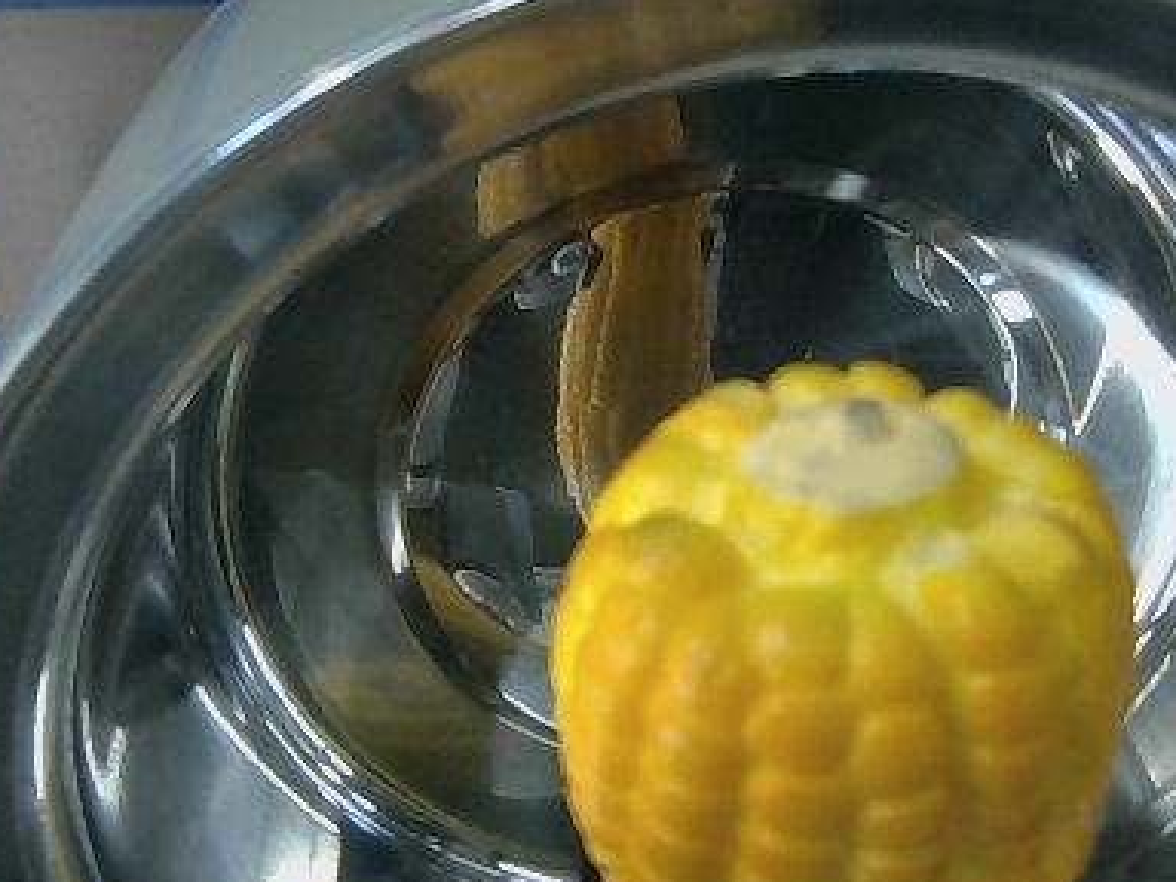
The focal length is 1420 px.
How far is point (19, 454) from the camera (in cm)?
15.2
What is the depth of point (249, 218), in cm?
14.8
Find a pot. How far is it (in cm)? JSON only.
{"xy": [736, 56], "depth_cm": 15.2}
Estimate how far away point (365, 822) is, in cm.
26.1
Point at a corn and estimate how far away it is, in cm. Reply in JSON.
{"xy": [846, 653], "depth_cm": 10.4}
